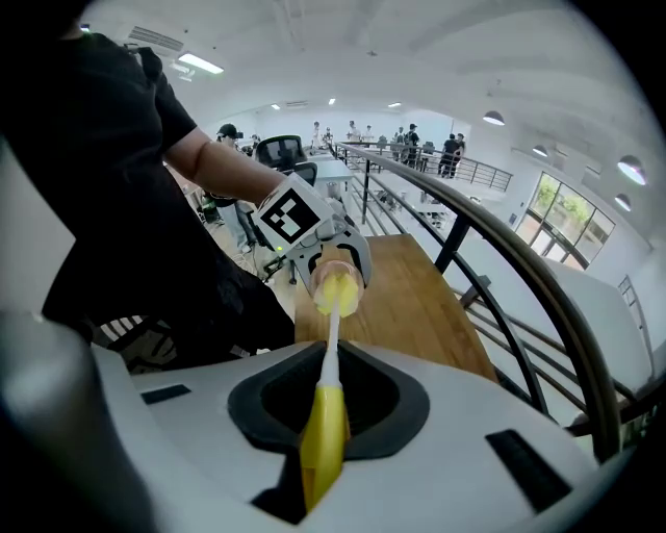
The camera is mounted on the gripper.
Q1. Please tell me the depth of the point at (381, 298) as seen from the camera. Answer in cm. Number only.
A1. 56.5

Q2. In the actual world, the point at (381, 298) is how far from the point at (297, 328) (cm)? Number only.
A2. 32.2

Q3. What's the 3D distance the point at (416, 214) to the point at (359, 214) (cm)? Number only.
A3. 160.5

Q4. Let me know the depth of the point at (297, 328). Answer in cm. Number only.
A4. 49.1

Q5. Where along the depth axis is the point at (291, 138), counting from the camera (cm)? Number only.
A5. 84.9

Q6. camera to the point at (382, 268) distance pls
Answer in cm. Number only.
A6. 67.1

